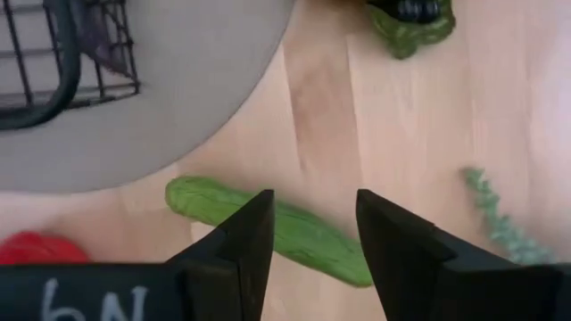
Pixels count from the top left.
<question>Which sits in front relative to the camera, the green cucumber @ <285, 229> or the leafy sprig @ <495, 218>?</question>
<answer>The green cucumber.</answer>
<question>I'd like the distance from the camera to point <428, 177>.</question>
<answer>24.2 cm.</answer>
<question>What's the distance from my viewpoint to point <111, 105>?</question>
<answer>20.9 cm.</answer>
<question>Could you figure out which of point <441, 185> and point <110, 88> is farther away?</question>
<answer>Point <441, 185>.</answer>
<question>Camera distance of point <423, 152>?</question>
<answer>23.9 cm.</answer>
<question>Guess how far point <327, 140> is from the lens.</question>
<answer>23.1 cm.</answer>
